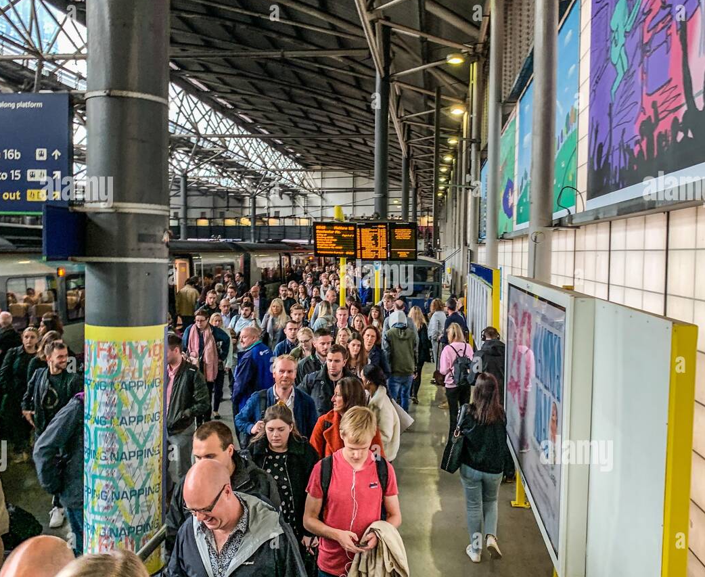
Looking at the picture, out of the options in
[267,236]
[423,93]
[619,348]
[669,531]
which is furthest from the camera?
[267,236]

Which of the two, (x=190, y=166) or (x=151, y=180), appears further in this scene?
(x=190, y=166)

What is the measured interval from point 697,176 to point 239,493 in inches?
124

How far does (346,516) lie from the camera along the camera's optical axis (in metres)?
3.58

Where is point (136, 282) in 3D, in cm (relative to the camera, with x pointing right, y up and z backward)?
(-137, 4, -394)

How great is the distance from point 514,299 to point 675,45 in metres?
2.47

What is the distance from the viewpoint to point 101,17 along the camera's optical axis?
12.4ft

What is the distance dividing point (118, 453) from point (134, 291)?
1.02 m

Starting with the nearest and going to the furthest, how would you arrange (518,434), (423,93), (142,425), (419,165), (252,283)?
(142,425) < (518,434) < (423,93) < (252,283) < (419,165)

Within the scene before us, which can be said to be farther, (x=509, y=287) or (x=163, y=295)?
(x=509, y=287)

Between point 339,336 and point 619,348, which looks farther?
point 339,336

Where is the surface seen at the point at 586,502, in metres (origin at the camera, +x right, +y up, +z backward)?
(1.27, -1.16, -3.22)

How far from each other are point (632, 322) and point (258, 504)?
6.11ft

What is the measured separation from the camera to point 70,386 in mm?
6135

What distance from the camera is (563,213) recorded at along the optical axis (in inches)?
299

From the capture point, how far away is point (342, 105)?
99.9ft

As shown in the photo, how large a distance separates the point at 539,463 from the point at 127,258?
2.99 meters

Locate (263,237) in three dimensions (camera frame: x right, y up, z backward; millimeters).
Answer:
(-9797, 5659, -68190)

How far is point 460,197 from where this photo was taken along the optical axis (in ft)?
89.2

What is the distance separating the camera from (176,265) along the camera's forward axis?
2263 centimetres

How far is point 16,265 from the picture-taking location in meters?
11.6

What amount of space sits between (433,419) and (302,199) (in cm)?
6627

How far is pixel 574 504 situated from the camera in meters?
3.24
